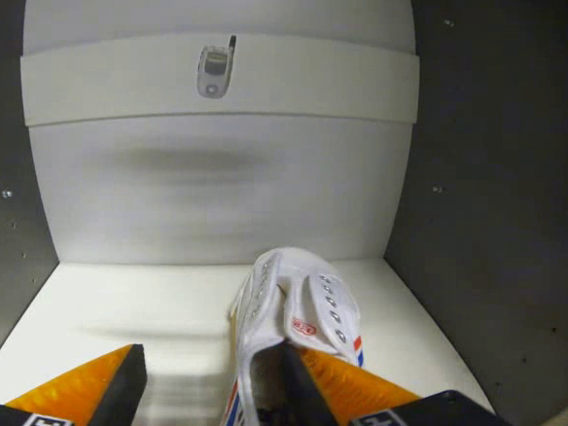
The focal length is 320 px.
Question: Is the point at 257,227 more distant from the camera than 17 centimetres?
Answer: Yes

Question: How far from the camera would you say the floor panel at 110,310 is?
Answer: 20.8 centimetres.

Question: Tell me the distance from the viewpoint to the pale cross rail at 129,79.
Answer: It's 20.9 centimetres away.

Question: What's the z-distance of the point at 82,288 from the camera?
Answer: 22.7 centimetres or so.

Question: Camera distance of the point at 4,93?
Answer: The point at 4,93 sits about 16.2 centimetres away.

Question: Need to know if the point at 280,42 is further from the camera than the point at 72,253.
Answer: No

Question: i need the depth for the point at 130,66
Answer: Estimated at 20.4 centimetres.

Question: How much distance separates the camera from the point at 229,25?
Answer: Roughly 20.6 centimetres from the viewpoint.

